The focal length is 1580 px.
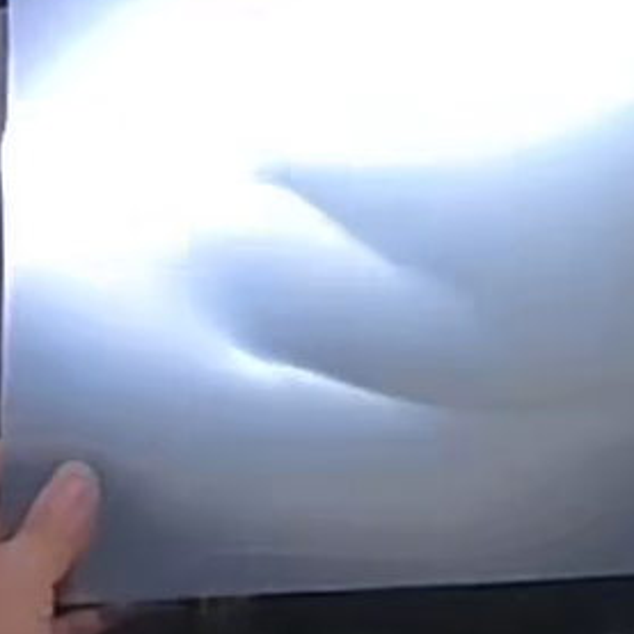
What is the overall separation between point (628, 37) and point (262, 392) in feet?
0.696

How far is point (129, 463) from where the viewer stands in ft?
1.977

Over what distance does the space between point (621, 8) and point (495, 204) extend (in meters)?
0.113

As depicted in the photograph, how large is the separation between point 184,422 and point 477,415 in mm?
111

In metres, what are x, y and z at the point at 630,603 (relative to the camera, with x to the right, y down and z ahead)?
(0.124, 0.114, 0.619)

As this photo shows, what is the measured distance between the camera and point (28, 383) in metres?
0.608

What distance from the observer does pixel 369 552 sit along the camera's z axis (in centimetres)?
59.6

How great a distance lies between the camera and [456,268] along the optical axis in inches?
23.60

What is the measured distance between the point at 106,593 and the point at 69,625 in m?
0.018

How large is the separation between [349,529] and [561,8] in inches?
9.28

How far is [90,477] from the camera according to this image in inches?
23.38

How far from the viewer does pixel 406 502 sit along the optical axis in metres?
0.595

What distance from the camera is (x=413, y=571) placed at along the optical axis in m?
0.595

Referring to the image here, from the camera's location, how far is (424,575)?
594 mm

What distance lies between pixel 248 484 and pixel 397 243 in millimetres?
108

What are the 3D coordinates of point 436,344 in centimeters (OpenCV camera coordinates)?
(4.5, 1.0, 59.6)

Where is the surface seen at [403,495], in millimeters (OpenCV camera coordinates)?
(33, 68, 595)

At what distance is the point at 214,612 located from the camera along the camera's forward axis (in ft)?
2.210
